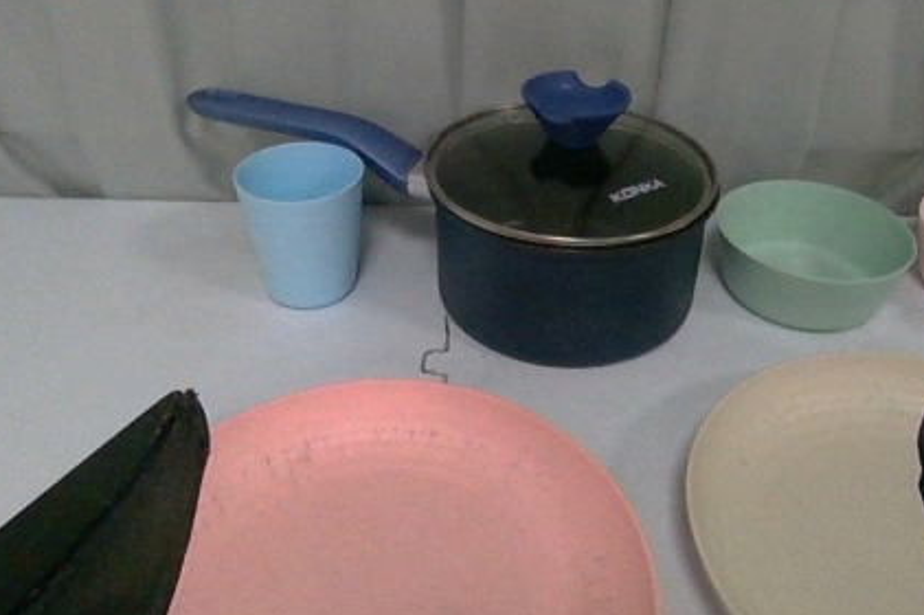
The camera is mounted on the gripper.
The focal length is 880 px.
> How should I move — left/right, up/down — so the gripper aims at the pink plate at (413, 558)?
left: 31 millimeters / down: 253 millimeters
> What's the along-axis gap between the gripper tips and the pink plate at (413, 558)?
179 millimeters
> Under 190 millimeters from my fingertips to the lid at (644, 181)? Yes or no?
no
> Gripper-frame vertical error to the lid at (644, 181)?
down: 160 millimeters
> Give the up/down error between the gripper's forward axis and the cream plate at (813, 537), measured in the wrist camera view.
down: 253 millimeters
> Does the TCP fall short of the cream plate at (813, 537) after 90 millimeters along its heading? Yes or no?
yes
